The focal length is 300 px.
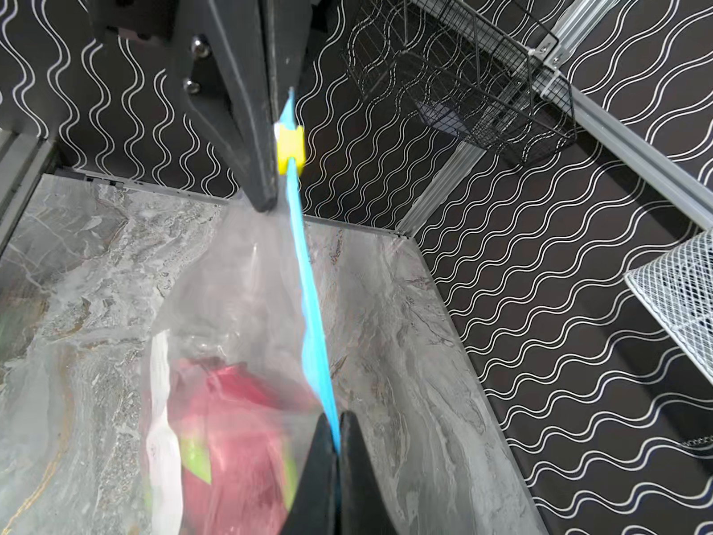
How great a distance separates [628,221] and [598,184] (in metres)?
0.07

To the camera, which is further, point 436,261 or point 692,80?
point 436,261

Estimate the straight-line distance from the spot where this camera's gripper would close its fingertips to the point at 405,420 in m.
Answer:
0.42

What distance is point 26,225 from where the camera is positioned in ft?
1.14

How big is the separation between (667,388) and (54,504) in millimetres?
694

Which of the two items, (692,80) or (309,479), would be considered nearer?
(309,479)

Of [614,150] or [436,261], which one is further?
[436,261]

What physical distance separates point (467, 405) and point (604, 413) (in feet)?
0.62

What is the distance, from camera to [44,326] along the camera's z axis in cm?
30.7

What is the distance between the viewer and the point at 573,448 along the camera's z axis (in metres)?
0.50

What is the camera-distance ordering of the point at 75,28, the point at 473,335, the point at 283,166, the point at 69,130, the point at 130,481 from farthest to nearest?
the point at 473,335
the point at 69,130
the point at 75,28
the point at 130,481
the point at 283,166

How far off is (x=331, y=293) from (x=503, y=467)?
0.39m

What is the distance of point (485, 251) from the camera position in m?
0.66

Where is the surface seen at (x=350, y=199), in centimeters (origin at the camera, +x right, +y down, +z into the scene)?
(-1.7, -15.2, 70.8)

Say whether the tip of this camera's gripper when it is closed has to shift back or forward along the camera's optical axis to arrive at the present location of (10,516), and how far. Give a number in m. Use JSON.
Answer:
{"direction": "forward", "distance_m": 0.136}

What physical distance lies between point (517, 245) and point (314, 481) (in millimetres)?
627

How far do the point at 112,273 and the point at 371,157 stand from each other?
1.613 ft

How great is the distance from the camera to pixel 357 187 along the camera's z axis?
0.69 meters

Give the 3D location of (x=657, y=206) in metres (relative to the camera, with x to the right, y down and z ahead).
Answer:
(0.421, -0.081, 0.445)

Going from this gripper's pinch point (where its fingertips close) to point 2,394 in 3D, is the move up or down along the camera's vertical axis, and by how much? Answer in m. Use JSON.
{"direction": "down", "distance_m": 0.063}

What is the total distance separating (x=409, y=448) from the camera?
1.475ft

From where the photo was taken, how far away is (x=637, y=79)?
18.38 inches

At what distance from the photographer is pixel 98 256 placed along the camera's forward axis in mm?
373

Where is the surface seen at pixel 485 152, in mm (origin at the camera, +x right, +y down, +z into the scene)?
(283, -237, 673)

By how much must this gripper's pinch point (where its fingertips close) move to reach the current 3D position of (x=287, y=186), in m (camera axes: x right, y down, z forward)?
(-0.022, -0.078, 0.018)

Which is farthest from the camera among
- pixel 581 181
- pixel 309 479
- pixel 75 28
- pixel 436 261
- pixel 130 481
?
pixel 436 261

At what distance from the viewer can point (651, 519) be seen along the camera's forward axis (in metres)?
0.42
